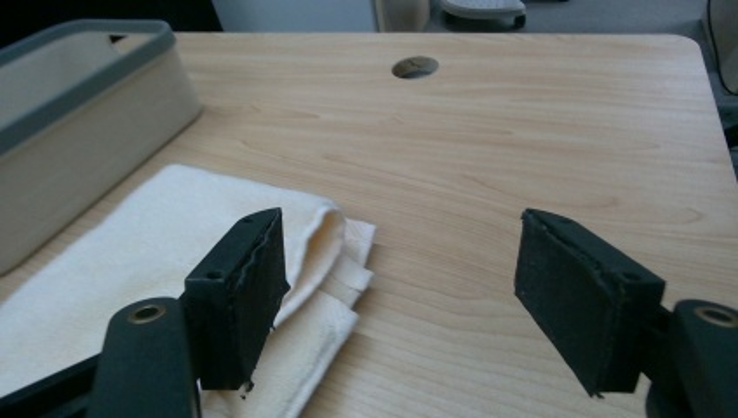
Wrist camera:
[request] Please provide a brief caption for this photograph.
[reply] Folded towel between gripper fingers and a bin
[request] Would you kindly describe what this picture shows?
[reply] Two dark gripper fingers are positioned above a light wood-grain tabletop, on which a folded off-white towel lies beside an open container with a grey rim.
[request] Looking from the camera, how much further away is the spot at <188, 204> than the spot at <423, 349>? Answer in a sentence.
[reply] The additional distance from the camera to the spot at <188, 204>, beyond the spot at <423, 349>, is 0.037 m.
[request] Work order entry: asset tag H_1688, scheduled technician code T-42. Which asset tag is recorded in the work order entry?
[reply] The recorded asset tag is H_1688.
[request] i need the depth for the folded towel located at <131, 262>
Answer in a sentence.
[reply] The photo places the folded towel located at <131, 262> at a depth of 0.203 m.
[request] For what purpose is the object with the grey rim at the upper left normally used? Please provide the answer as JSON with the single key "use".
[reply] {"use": "storing and organising items"}
